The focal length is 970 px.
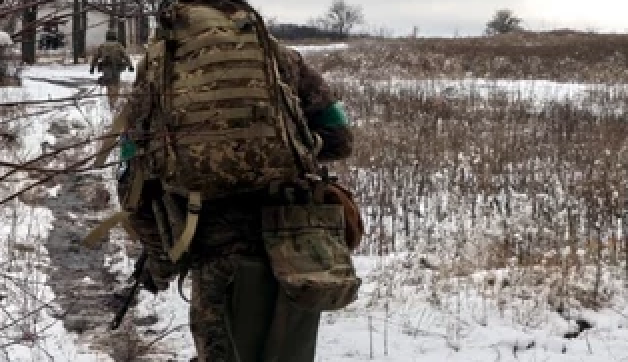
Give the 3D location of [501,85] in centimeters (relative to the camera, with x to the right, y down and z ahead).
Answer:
(424, -220, 2259)

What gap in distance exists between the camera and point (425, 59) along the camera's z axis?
3117cm

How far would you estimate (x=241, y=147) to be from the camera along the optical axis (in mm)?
3086

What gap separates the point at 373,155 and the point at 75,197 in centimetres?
356

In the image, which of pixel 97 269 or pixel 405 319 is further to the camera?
pixel 97 269

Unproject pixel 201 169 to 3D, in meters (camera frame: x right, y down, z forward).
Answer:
(-0.36, -0.04, 3.05)

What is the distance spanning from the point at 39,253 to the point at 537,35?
124 ft

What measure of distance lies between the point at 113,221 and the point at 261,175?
593 millimetres

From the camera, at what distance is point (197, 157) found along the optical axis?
3.05 metres

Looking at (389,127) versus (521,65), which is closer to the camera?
(389,127)

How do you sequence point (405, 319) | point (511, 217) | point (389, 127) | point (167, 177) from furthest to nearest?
point (389, 127), point (511, 217), point (405, 319), point (167, 177)

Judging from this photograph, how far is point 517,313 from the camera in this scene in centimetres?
585

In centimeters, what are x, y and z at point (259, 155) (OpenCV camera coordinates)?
(-18, -8, 311)

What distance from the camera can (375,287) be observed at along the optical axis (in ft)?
22.1

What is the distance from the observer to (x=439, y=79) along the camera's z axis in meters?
25.5

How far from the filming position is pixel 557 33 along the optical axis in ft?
147

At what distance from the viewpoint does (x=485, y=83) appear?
23096 mm

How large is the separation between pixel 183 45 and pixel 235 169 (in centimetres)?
47

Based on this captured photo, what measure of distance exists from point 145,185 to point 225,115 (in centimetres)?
44

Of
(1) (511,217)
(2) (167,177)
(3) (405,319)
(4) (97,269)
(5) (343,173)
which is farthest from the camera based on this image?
(5) (343,173)

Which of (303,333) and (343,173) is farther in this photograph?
(343,173)

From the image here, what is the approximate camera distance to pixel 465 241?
793 centimetres

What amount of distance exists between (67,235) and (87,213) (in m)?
1.13
